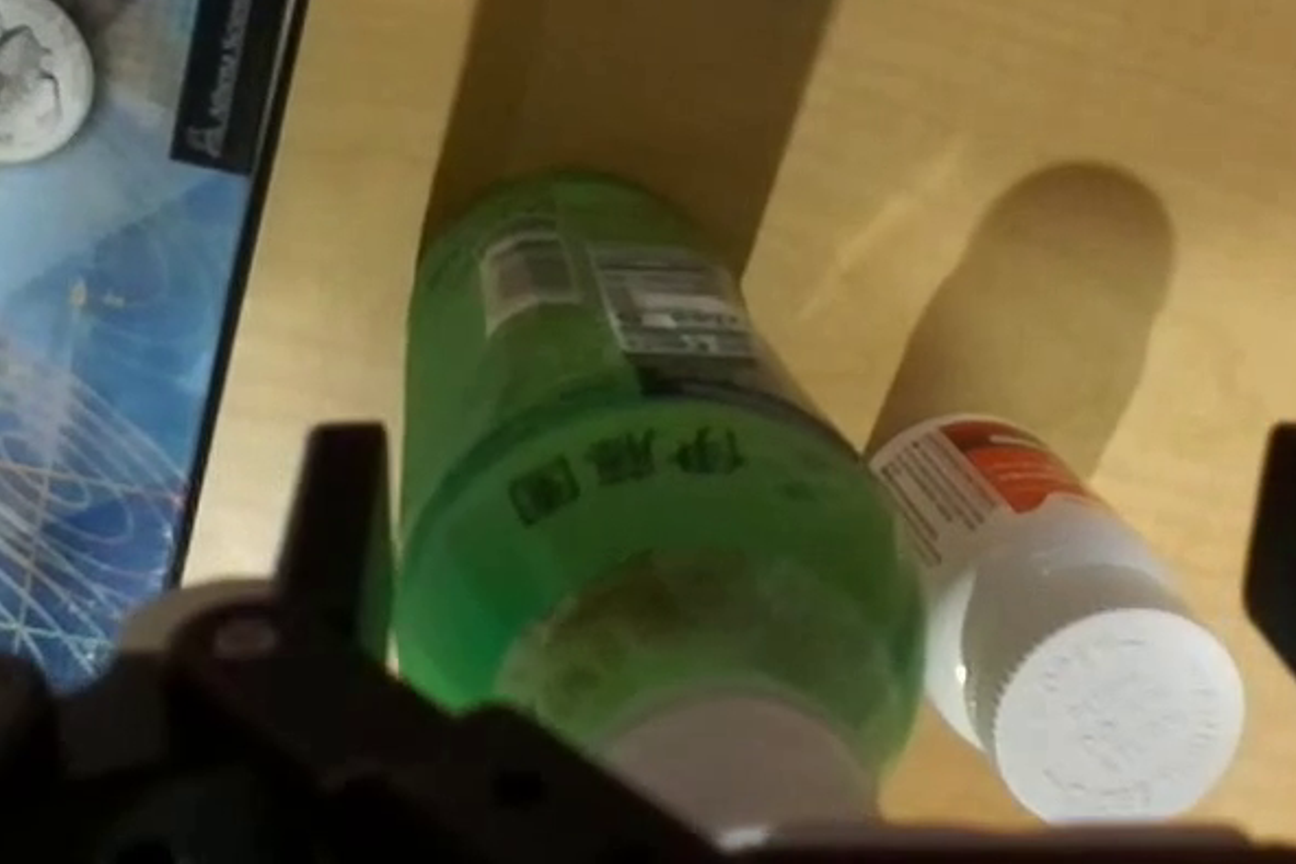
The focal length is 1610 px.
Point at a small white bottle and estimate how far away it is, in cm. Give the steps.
Position in the image: (1080, 672)
Opposite edges: (939, 712), (1139, 538)
Apparent size = √((1139 − 939)² + (712 − 538)²) = 265 px
True size ≈ 4.8 cm
Depth = focal length × true size / apparent size = 1610 × 4.8 / 265 = 29.2 cm
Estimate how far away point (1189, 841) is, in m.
0.098
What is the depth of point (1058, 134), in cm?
33.6
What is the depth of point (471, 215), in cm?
31.0
